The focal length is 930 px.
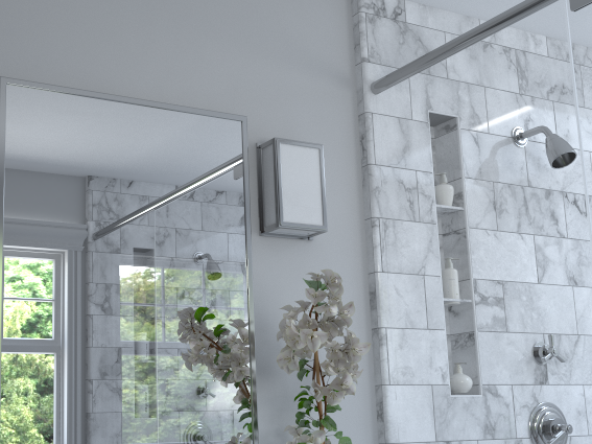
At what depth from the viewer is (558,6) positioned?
21.4ft

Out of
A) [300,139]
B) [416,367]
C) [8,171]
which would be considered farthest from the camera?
[416,367]

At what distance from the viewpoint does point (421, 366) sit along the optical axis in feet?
18.4

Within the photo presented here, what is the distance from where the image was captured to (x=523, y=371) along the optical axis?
5297 millimetres

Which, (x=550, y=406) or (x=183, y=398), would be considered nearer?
(x=183, y=398)

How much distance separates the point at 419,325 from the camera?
5.77 m

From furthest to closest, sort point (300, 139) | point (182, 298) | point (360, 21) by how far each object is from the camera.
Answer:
1. point (360, 21)
2. point (300, 139)
3. point (182, 298)

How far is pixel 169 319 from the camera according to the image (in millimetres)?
2313

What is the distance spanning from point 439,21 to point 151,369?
1.53m

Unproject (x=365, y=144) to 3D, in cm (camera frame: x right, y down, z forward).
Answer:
(21, -23, 279)

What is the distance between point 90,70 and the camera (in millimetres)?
2365

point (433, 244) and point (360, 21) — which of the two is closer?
point (360, 21)

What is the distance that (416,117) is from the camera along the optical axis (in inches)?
264

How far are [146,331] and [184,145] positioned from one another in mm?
510

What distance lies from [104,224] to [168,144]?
291 mm

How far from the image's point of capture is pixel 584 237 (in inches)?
226

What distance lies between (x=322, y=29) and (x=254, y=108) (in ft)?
1.26

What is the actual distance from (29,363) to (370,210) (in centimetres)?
112

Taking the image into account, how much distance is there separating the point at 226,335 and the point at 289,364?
0.22 meters

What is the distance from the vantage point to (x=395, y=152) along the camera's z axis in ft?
21.8

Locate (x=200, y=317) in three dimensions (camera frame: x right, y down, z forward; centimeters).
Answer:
(-24, 24, 236)

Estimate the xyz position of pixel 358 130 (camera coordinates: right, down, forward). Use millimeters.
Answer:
(187, -277, 2828)

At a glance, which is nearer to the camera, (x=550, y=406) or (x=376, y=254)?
(x=376, y=254)
